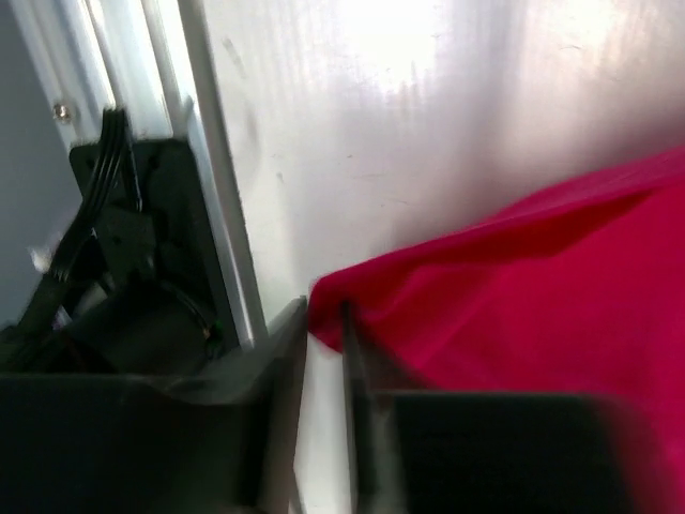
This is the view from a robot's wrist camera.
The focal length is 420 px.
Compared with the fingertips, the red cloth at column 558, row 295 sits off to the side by 8.0 cm right.
